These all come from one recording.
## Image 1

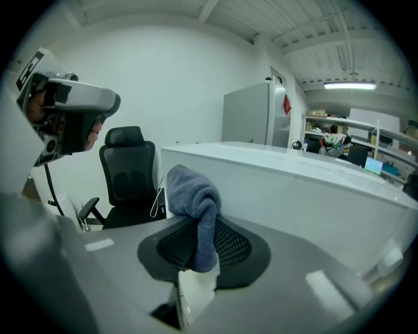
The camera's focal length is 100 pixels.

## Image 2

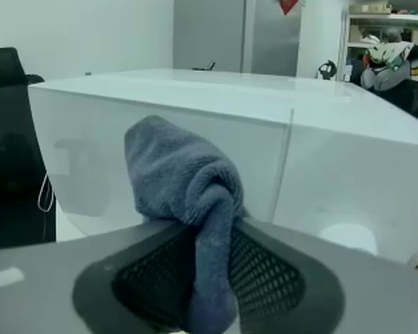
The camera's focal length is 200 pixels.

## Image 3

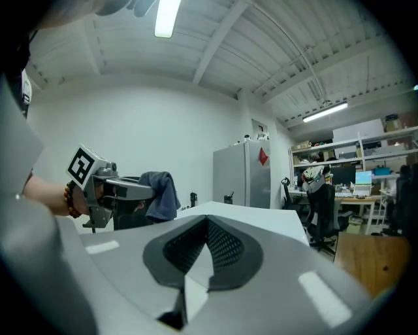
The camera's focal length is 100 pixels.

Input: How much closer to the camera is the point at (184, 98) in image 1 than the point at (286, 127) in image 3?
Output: 178.1 centimetres.
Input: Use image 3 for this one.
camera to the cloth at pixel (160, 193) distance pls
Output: 19.1 centimetres.
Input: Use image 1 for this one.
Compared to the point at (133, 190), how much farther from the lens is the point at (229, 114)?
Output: 14.0 centimetres.
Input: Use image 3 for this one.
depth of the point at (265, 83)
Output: 140.8 centimetres.
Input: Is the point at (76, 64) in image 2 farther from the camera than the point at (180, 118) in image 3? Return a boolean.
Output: False
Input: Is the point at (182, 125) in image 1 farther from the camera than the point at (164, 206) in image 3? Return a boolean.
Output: True
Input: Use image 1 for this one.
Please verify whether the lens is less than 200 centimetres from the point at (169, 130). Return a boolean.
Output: True
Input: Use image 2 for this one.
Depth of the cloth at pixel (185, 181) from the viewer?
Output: 10.2 centimetres.
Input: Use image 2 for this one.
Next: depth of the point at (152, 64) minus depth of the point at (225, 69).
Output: 26.8 centimetres.
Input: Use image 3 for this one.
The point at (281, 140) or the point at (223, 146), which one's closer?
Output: The point at (223, 146).
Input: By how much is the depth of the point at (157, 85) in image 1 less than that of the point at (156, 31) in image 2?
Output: 25.7 centimetres.
